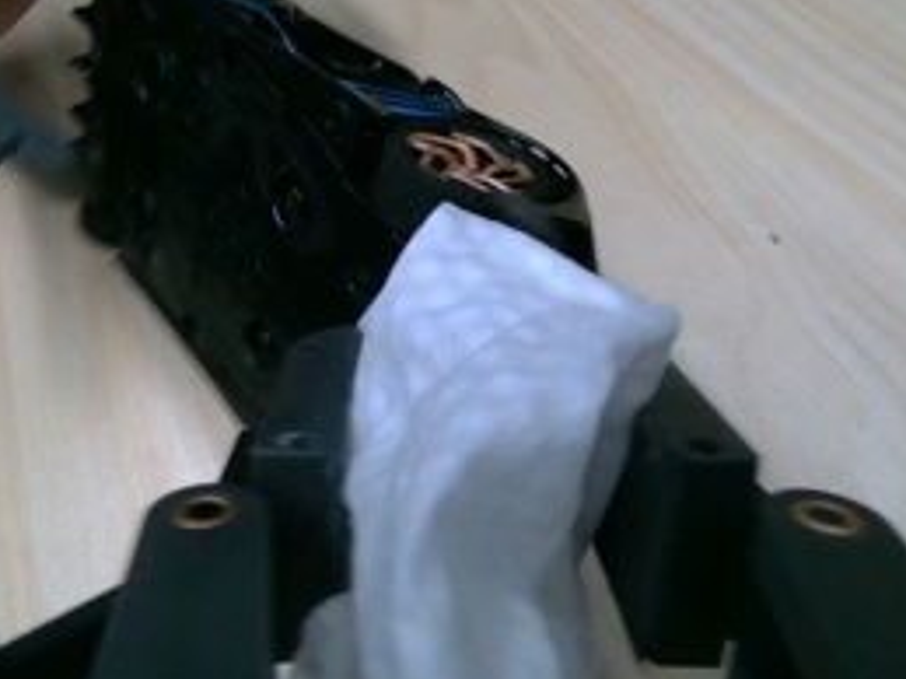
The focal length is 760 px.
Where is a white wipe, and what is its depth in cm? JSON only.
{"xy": [501, 467], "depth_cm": 7.2}
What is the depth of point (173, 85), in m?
0.13
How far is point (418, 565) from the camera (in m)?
0.07
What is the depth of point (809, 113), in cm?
16.3
